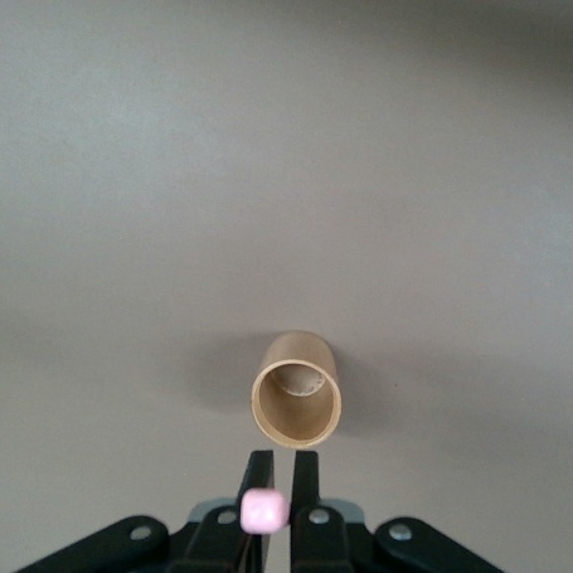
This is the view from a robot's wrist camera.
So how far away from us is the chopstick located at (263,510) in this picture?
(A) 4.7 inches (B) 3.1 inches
(A)
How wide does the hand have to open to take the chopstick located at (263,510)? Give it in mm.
12 millimeters.
